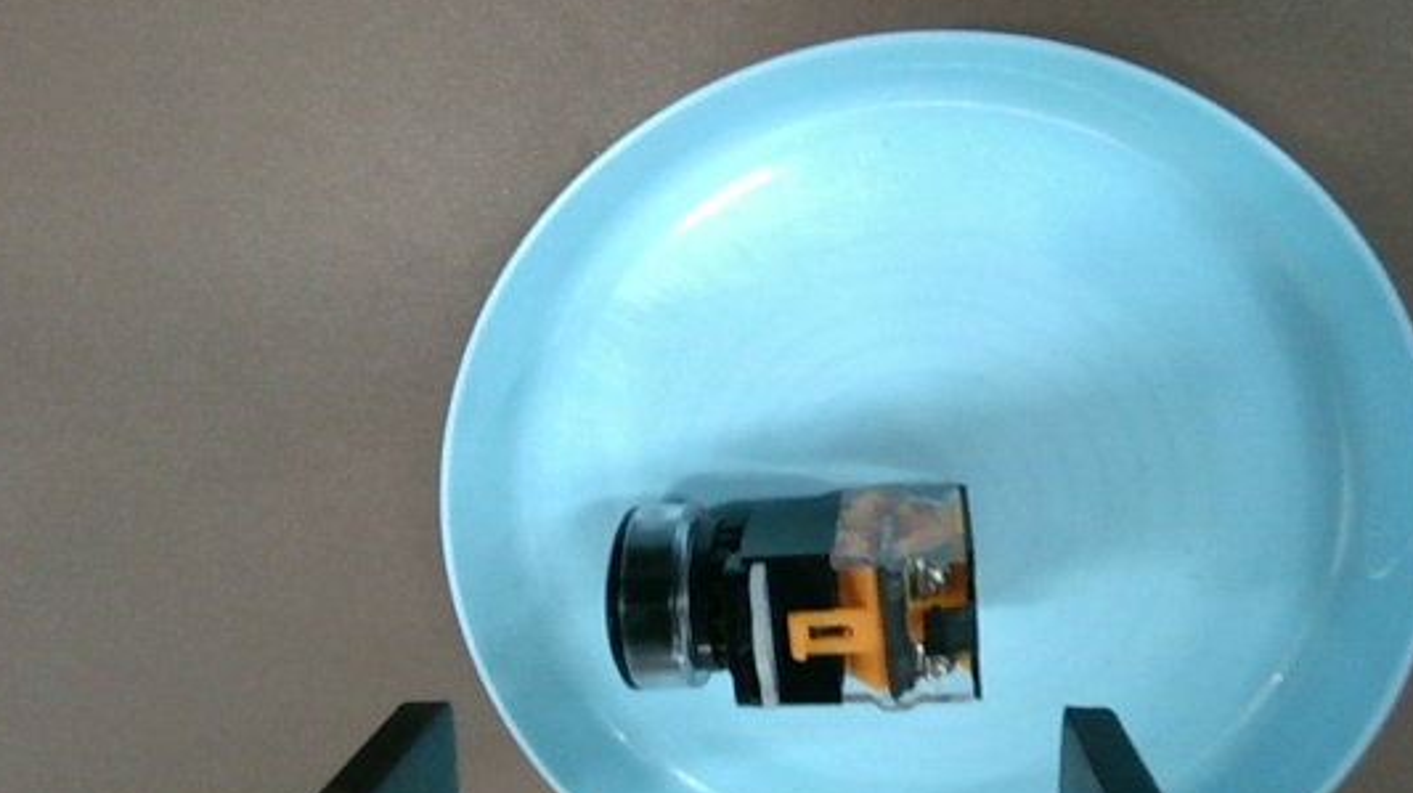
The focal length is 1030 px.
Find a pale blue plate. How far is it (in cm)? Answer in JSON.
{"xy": [1236, 285], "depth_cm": 18.6}
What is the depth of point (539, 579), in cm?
21.0
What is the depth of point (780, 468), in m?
0.205
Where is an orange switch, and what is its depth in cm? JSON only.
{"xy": [804, 627], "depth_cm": 17.7}
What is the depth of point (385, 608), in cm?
22.6
